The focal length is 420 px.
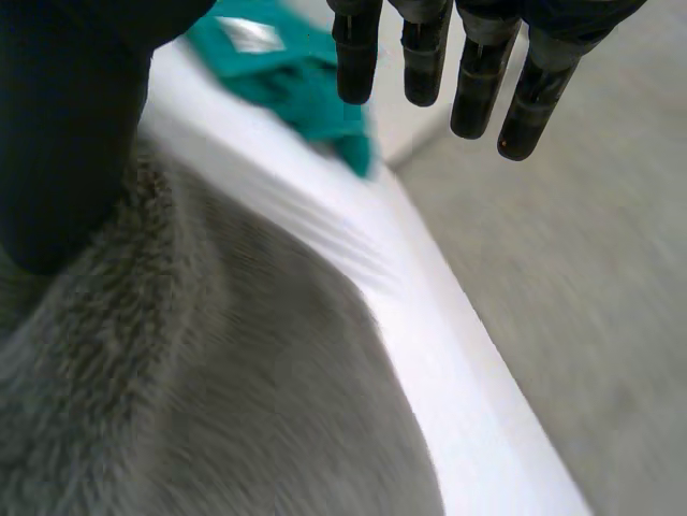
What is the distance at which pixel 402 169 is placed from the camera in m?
0.926

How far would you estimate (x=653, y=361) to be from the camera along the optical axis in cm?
53.5

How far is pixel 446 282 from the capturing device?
676 millimetres

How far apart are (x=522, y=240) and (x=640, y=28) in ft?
1.299

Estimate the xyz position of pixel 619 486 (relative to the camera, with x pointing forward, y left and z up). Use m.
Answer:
(0.516, -0.345, -0.285)

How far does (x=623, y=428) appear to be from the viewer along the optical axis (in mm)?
533

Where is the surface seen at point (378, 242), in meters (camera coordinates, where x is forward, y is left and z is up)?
(0.521, -0.047, 0.015)

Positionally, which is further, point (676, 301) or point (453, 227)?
point (453, 227)

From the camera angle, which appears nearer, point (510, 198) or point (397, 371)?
point (397, 371)

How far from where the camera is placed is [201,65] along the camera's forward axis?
440mm

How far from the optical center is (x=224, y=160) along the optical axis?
0.356 metres

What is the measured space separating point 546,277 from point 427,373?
0.360m

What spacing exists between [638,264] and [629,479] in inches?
10.88

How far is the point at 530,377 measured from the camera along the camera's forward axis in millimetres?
622

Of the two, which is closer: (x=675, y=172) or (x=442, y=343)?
(x=442, y=343)

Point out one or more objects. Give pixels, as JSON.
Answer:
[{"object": "towel", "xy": [216, 398]}]

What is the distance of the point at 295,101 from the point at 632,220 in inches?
19.78

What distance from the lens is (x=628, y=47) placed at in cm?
68.9
